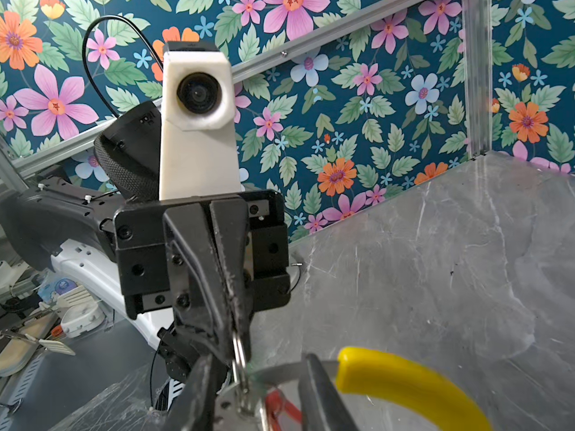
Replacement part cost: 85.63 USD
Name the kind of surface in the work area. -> A grey marble-look surface
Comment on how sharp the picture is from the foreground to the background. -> The robot arm and the background are fairly sharp, while the gripper tips nearest the camera are blurry.
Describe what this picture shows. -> A black and white robot arm with a camera on it reaches toward a yellow-handled tool near another gripper's fingers, with a grey marbled surface and a floral backdrop behind.
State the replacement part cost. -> The replacement part costs 85.63 USD.
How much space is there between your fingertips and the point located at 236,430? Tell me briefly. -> The fingertips are 28 mm from the point located at 236,430.
